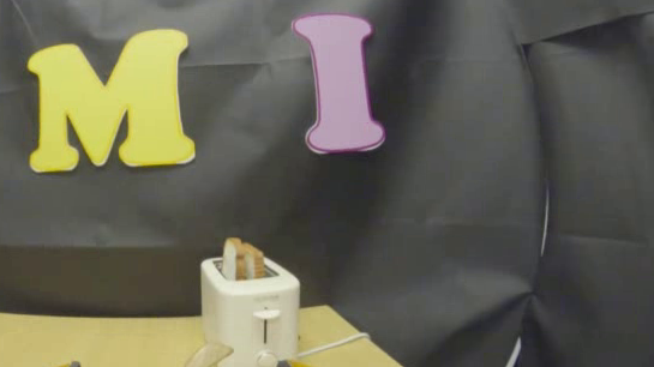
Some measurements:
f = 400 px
What is the distance between the camera and the tabletop at 129,358? Round it.
Answer:
52cm.
farther from camera: the spot at 420,137 than the white toaster at 251,316? True or false?
Answer:
True.
Say the depth of the spot at 319,336. Round it.
Answer:
67cm.
What distance separates the white toaster at 251,316 from the spot at 55,59? Round it.
Answer:
72cm.
What depth does the camera see the spot at 77,52 at? Round it.
Answer:
68cm.
I'd like the distance from the camera to the spot at 469,322. Round it.
Answer:
78cm.
Measure how far the spot at 43,143 and the tabletop at 129,358 are from each other. Round it.
Answer:
53cm.
Depth estimate for the spot at 161,37, please. Round it.
Answer:
70cm.
